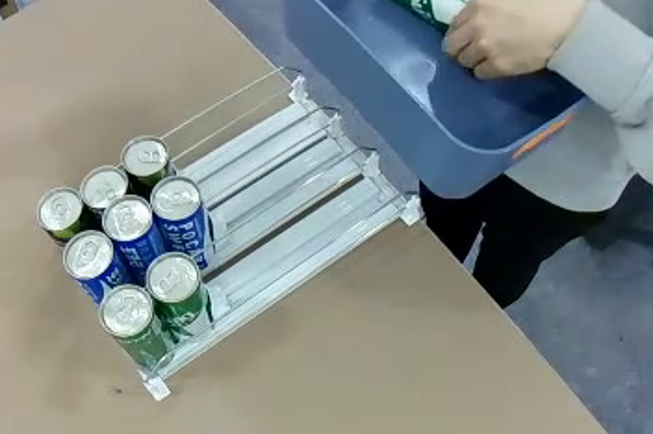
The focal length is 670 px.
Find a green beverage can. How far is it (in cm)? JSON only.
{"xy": [128, 318], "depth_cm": 61.0}
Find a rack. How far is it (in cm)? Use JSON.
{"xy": [294, 193], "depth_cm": 81.3}
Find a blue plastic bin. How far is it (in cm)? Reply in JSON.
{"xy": [442, 147], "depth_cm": 54.3}
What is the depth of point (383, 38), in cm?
65.5
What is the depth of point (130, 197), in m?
0.659
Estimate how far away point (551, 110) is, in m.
0.616
